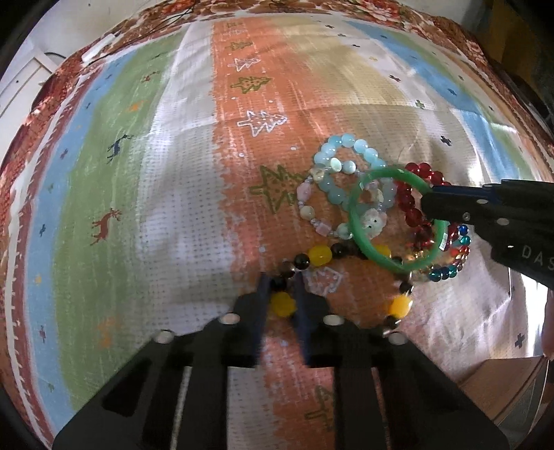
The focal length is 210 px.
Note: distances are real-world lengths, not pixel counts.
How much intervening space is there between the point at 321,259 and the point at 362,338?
0.059 meters

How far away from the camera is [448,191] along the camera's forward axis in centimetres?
9.7

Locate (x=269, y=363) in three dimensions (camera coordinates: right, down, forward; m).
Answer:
(-0.006, 0.074, 0.100)

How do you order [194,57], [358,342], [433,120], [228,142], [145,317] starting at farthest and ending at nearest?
[194,57], [433,120], [228,142], [145,317], [358,342]

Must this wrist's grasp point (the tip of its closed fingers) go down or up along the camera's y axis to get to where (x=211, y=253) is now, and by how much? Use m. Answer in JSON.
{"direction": "up", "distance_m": 0.020}

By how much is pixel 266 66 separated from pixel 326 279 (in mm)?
242

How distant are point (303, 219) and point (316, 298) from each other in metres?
0.054

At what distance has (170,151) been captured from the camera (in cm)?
15.0

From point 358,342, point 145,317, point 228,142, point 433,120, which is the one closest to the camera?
point 358,342

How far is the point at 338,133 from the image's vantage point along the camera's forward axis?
161mm

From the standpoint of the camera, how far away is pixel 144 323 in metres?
0.102

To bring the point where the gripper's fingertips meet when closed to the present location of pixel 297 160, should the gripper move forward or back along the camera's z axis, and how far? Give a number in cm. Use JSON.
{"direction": "forward", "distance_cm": 1.9}

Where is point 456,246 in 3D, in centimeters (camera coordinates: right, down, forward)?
(14.1, 1.4, 12.6)

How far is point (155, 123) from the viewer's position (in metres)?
0.164

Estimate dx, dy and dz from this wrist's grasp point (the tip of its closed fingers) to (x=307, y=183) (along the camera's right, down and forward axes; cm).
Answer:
(1.8, -6.5, 0.9)

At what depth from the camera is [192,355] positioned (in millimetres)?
62

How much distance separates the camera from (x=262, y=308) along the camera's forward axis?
8.9 centimetres

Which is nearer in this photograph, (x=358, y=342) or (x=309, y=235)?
(x=358, y=342)

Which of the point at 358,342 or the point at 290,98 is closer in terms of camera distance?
the point at 358,342

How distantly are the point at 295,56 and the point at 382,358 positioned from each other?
0.311 meters

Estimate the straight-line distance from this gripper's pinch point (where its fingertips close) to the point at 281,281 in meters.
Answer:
0.016

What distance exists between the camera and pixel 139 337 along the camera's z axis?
0.320ft

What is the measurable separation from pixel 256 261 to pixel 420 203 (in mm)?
104

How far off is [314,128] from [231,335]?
16.1cm

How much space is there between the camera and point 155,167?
0.143 metres

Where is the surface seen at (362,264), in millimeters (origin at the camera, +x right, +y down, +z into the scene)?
(51, 22, 123)

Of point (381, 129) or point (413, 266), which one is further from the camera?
point (381, 129)
